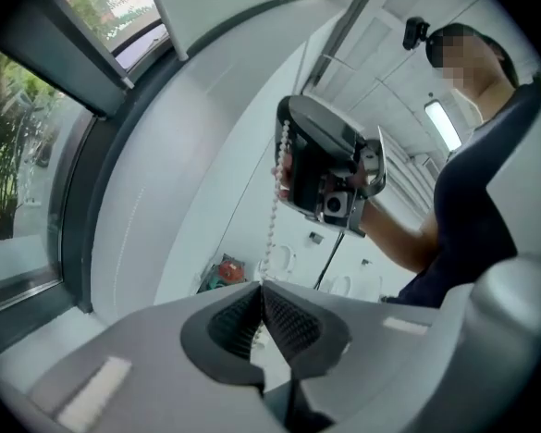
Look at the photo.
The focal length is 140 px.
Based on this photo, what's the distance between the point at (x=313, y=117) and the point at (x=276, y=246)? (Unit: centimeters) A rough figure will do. ~162 centimeters
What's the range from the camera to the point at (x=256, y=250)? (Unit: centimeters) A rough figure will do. ~168 centimeters
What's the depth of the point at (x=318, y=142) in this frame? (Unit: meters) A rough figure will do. ~0.11 meters
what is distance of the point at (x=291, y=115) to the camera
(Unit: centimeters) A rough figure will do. ~10 centimeters
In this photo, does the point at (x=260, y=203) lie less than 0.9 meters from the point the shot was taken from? no
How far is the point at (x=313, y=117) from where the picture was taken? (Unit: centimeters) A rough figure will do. ~10 centimeters
